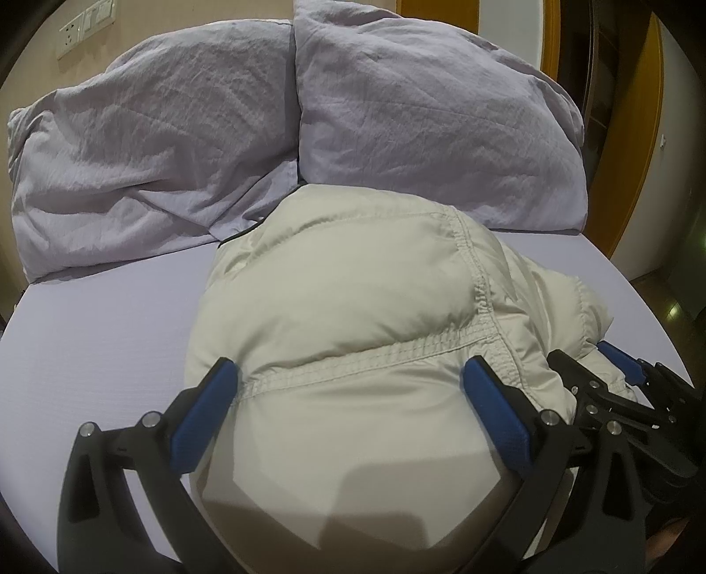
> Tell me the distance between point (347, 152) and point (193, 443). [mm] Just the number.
342
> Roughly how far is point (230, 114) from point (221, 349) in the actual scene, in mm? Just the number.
301
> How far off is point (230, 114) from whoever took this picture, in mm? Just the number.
265
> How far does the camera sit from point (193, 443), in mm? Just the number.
67
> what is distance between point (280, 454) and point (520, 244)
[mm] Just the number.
416
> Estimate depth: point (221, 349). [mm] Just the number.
121
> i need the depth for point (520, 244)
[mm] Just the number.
358
